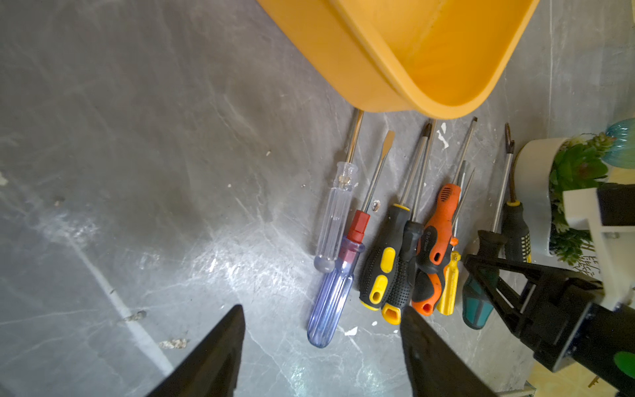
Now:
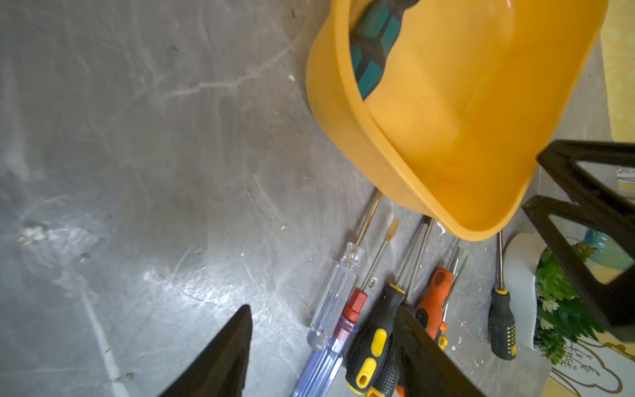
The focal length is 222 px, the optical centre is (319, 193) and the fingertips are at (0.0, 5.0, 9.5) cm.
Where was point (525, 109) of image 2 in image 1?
out of view
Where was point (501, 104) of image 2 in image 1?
out of view
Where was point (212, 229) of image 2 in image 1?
[190, 160]
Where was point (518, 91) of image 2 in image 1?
out of view
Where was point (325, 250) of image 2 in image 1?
[319, 174]
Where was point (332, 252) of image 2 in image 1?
[326, 176]
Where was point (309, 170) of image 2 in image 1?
[285, 85]
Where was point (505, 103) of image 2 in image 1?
out of view
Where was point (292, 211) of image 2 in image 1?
[275, 134]
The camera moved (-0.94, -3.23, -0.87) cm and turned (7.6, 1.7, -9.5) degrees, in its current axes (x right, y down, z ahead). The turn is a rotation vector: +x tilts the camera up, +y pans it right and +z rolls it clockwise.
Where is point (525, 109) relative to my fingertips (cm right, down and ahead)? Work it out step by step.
Match in image 1: out of view, so can't triangulate
Depth by eye: about 18.5 cm
Right of the camera: about 17.2 cm
Down from the camera: about -6.5 cm
Offset = (right, down, depth) - fingertips = (17.2, -6.5, 18.5) - (0.0, 5.0, 9.5) = (17.2, -11.5, 9.0) cm
Between the fingers? no
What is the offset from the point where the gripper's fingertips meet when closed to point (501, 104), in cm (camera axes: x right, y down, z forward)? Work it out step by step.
Match in image 1: out of view, so can't triangulate
Depth by eye: about 20.3 cm
Right of the camera: about 16.7 cm
Down from the camera: about -7.6 cm
Offset = (right, down, depth) - fingertips = (16.7, -7.6, 20.3) - (0.0, 5.0, 9.5) = (16.7, -12.6, 10.8) cm
Between the fingers? no
